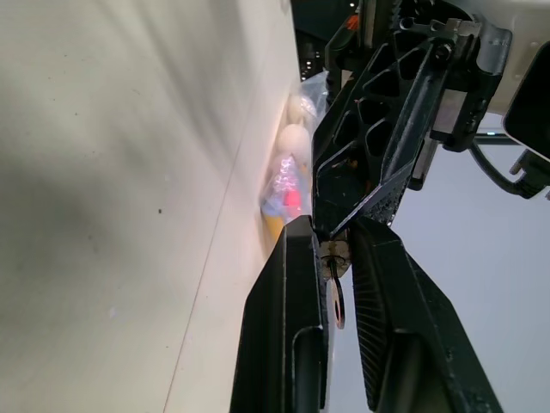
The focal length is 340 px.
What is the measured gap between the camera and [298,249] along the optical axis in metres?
0.075

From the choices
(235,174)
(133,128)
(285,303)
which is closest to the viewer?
(285,303)

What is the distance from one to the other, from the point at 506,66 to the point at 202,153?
0.684 feet

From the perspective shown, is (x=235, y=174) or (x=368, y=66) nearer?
(x=368, y=66)

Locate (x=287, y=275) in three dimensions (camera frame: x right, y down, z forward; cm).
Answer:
(0.3, 1.4, 6.8)

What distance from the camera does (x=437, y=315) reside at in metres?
0.062

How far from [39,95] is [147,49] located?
8.4 centimetres

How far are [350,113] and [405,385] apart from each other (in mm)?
70

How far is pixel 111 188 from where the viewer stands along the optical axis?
0.169 metres

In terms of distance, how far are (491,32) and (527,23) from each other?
0.045 feet

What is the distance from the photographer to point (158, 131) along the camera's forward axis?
8.26 inches

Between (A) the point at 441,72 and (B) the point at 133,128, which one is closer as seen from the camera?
(A) the point at 441,72

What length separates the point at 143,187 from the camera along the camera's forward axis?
19.6 centimetres

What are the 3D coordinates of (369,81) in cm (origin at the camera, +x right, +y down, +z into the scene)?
(2.9, -3.7, 10.1)

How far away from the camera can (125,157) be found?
0.179m

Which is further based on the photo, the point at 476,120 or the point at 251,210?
the point at 251,210

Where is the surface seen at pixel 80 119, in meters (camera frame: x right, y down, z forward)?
(-0.084, -0.038, 0.148)

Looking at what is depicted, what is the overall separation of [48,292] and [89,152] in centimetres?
6.3

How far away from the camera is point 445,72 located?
0.345ft

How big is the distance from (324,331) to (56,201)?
4.97 inches

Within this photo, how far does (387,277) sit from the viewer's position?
6.6 cm

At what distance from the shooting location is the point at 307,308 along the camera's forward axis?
6.2cm

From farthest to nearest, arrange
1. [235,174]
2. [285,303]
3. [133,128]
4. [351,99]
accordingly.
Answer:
1. [235,174]
2. [133,128]
3. [351,99]
4. [285,303]
